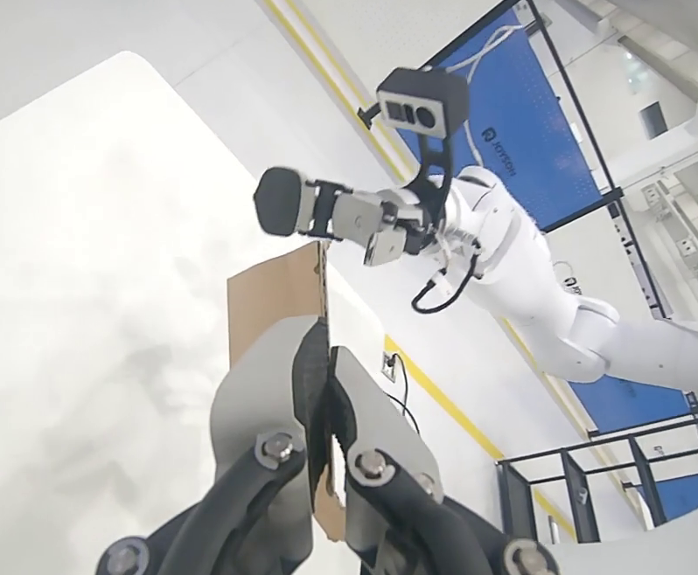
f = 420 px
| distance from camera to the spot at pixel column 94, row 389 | 0.34 meters |
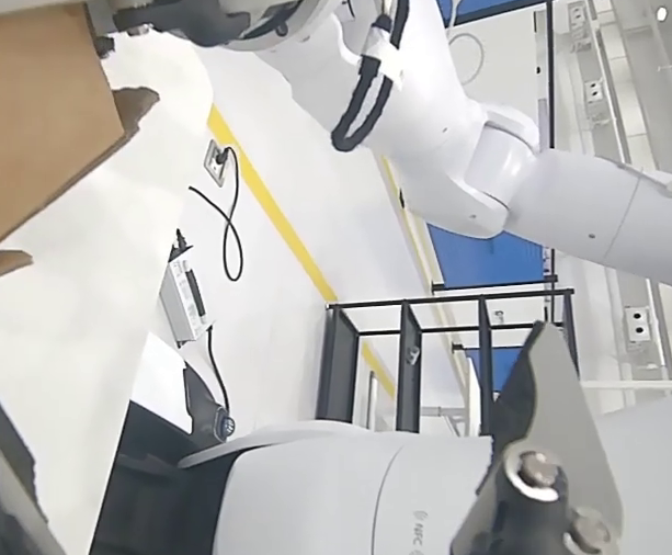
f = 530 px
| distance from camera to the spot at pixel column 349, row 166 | 3.21 meters |
